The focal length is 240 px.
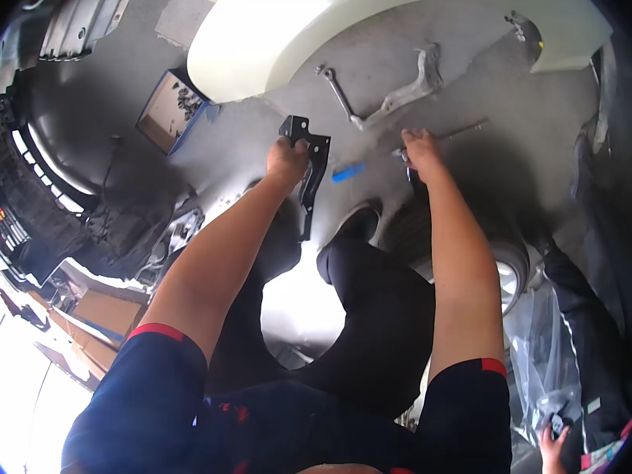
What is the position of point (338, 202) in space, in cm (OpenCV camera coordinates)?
(7.0, -10.3, 73.1)

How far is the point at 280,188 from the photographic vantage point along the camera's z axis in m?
0.39

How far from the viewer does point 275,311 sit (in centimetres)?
122.9

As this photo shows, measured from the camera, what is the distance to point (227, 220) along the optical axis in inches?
11.53

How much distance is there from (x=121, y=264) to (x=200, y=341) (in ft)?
1.76

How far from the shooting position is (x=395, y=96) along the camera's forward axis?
1.664 feet

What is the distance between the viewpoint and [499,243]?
1.799 ft

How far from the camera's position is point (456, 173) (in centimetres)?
62.3

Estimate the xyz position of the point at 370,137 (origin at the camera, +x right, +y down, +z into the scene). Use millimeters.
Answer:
(146, -266, 598)

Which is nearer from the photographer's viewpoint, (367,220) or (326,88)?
(326,88)

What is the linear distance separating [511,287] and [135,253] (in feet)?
3.93

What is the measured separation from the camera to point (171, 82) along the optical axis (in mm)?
498

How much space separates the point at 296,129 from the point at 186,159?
0.42m

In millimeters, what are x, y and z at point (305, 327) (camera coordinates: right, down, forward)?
(-61, 524, 1333)

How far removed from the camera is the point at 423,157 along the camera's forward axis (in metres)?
0.40

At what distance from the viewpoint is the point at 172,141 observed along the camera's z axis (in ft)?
1.99

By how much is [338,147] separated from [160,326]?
59.6 centimetres

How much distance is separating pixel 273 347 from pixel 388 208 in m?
0.97

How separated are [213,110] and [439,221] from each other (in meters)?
0.62
